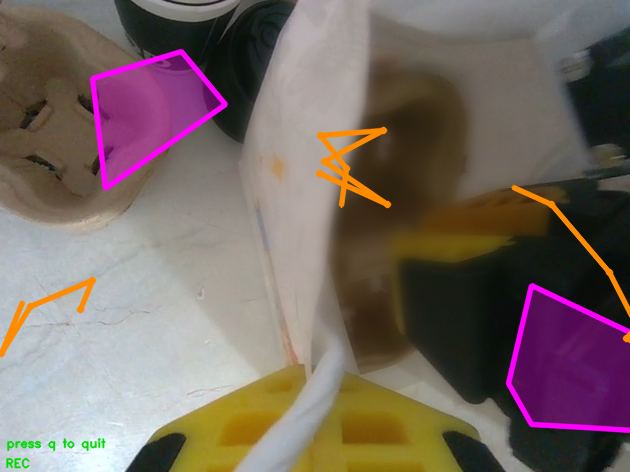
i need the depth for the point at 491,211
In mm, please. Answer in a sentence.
Along the camera's viewing axis, the point at 491,211 is 159 mm out.
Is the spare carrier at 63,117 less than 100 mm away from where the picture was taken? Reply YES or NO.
NO
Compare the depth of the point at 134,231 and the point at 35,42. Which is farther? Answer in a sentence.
Given the point at 134,231 and the point at 35,42, the farther one from the lens is the point at 134,231.
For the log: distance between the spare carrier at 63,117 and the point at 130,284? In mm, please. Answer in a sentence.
The actual distance between the spare carrier at 63,117 and the point at 130,284 is close to 116 mm.
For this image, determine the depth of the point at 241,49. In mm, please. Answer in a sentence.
The distance from the camera to the point at 241,49 is 253 mm.
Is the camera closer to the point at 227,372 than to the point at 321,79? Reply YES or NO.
NO
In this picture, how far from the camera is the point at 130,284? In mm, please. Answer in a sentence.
In camera coordinates, the point at 130,284 has a depth of 285 mm.
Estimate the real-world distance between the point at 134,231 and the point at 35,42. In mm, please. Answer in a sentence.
Measured point to point, the point at 134,231 and the point at 35,42 are 127 mm apart.
